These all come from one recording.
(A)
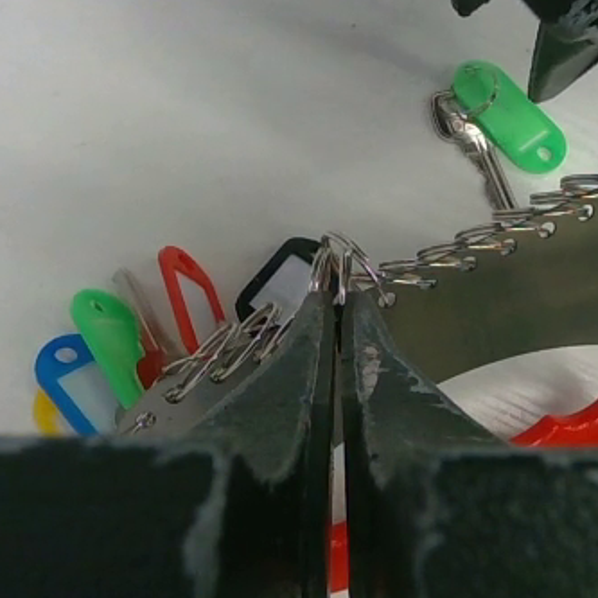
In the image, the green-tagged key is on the right.
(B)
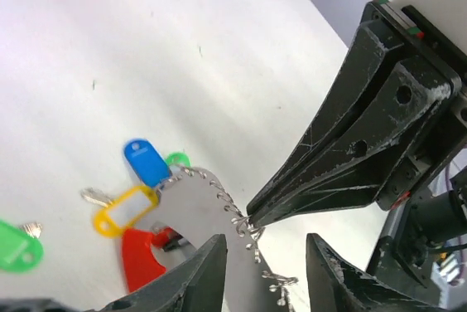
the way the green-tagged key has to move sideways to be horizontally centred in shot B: right.
